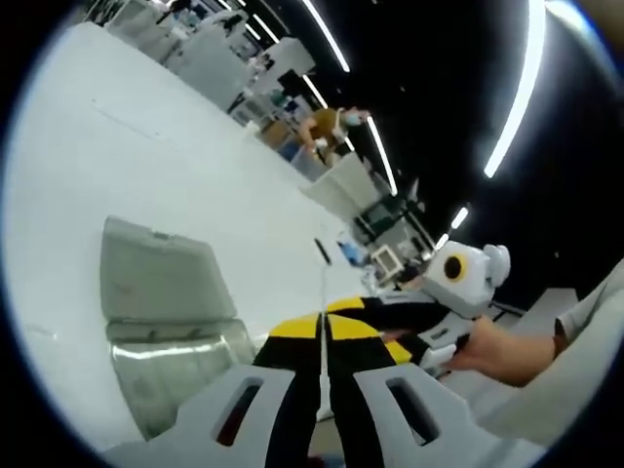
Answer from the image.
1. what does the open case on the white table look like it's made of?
clear plastic
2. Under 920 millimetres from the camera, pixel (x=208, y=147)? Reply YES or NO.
YES
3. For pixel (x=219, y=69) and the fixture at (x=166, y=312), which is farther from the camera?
pixel (x=219, y=69)
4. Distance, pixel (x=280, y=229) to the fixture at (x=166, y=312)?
roughly 444 millimetres
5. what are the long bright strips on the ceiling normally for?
they're normally used to light up the room.
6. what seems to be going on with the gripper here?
someone seems to be using a hand-held gripper to handle a thin item over a white table.
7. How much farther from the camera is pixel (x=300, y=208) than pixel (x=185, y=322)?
roughly 758 millimetres
